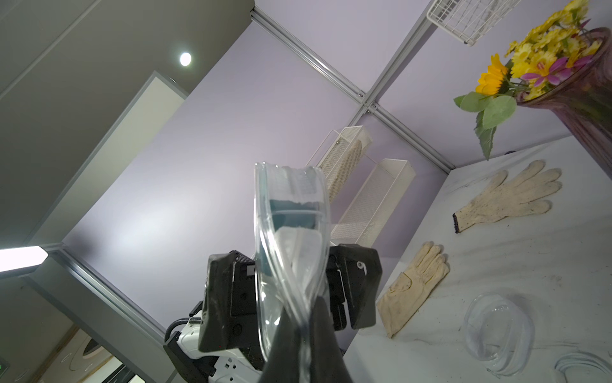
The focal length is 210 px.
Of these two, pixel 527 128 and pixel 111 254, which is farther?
pixel 111 254

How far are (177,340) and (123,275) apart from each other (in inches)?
19.37

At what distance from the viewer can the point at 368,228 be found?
0.615m

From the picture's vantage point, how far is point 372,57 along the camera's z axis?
0.664 m

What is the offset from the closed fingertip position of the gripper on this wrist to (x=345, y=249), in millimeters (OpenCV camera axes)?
(37, 0, 92)

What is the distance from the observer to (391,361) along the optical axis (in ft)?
1.642

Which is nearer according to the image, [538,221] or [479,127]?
[479,127]

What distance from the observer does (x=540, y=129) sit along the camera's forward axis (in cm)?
51.0

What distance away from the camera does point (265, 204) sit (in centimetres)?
9.9

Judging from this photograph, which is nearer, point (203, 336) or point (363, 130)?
point (203, 336)

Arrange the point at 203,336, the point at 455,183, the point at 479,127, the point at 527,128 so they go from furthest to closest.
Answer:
the point at 455,183 → the point at 527,128 → the point at 479,127 → the point at 203,336

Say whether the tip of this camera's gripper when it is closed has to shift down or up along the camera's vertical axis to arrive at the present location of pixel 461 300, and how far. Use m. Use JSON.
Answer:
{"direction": "down", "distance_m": 0.168}

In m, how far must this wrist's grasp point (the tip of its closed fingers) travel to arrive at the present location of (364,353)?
0.655

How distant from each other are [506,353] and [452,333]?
0.099 meters

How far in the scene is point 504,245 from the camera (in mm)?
434

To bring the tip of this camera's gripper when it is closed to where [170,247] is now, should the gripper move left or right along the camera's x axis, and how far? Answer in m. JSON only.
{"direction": "left", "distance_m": 0.450}

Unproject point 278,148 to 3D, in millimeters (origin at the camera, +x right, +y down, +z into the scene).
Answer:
(-86, -133, 793)

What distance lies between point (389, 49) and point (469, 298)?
1.976 feet

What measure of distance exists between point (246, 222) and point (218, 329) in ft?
2.047

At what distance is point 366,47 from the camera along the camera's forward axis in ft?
2.131

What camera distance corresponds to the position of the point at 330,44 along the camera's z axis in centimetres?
73.8

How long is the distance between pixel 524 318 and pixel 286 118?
75.6 cm

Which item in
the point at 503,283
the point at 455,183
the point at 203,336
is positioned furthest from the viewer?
the point at 455,183

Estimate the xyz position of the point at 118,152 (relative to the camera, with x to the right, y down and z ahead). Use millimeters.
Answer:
(-782, -136, 913)

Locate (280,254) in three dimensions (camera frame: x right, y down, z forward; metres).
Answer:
(-0.008, 0.025, 0.085)

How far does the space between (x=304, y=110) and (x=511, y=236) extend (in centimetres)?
67.0

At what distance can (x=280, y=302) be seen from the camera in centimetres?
8.0
